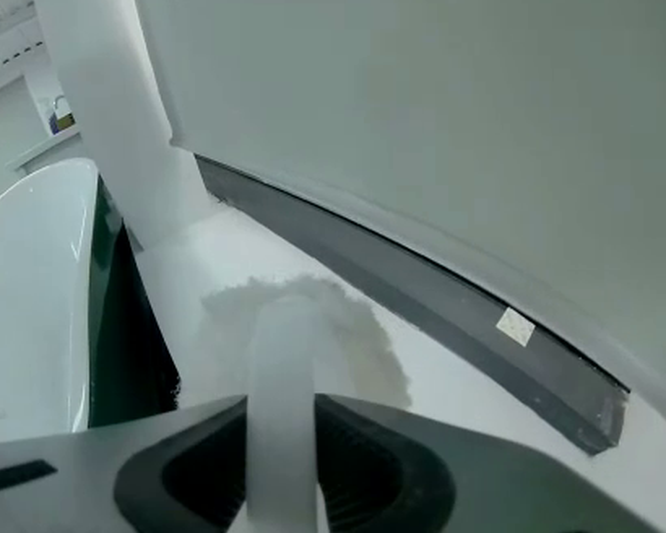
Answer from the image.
The camera sees the point at (166, 135) at a depth of 40.2 centimeters.
The camera sees the point at (153, 153) at a depth of 40.2 centimeters.
The camera sees the point at (198, 244) at a depth of 46.9 centimeters.
The camera sees the point at (200, 190) at a depth of 51.7 centimeters.
The camera sees the point at (112, 231) at a depth of 49.6 centimeters.
The camera sees the point at (215, 197) at a depth of 57.7 centimeters.
